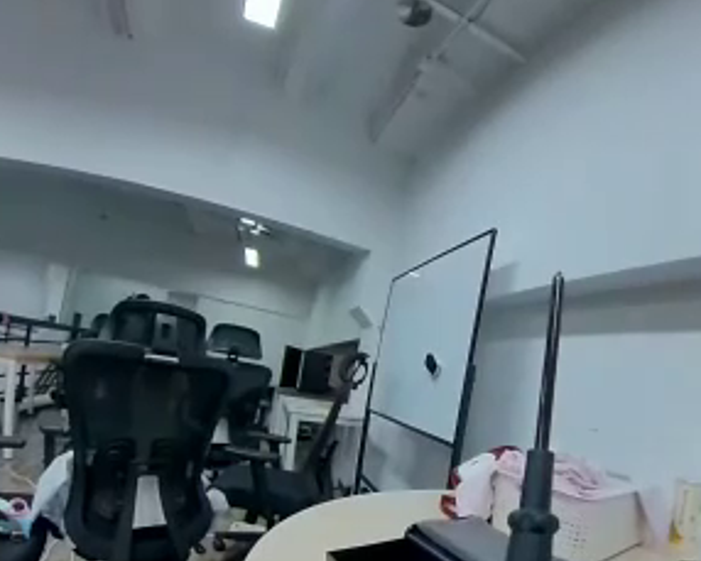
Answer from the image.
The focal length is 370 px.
delta depth the point at column 439, row 158 vs the point at column 511, row 243? Tell me briefly.
Estimated 1.33 metres.
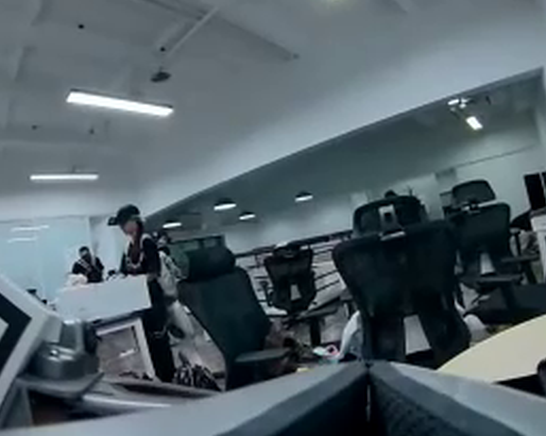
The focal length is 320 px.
delta depth the point at column 283, row 66 vs the point at column 502, row 28? Tell me briefly.
Estimated 1.94 metres.
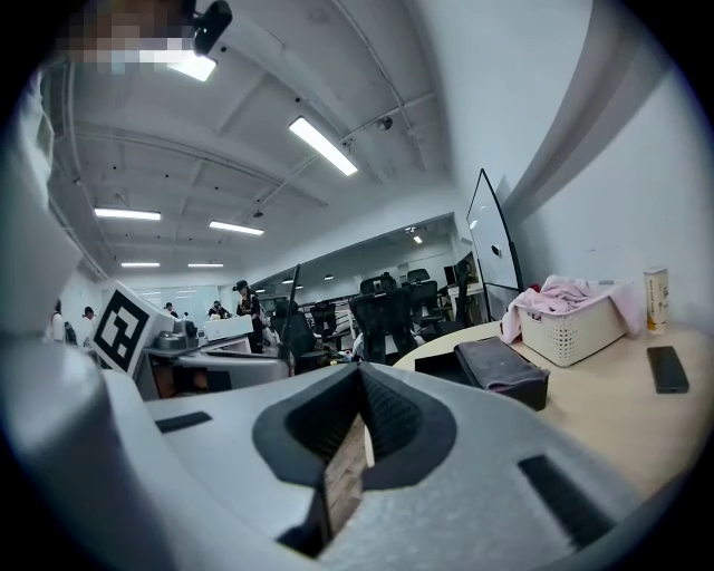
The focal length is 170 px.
delta depth the point at column 298, row 187 vs the point at column 478, row 336? Tell me briefly.
Estimated 2.64 metres.
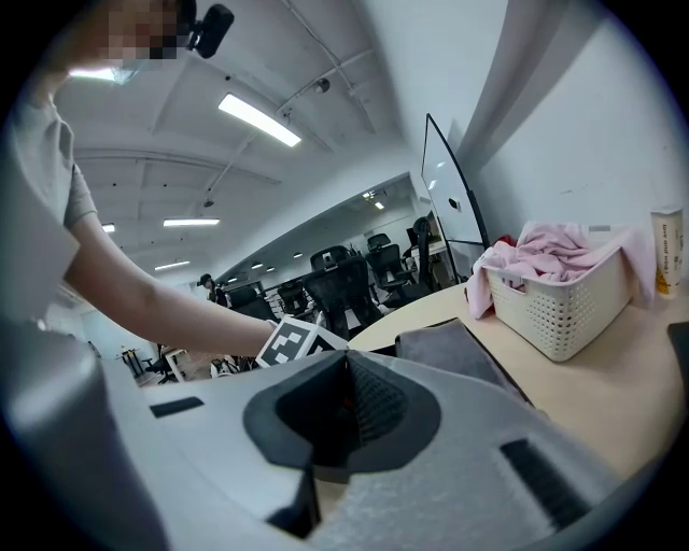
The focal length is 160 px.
delta depth the point at column 229, row 158 vs the point at column 427, row 174? Tell me briefly.
Estimated 0.79 metres.
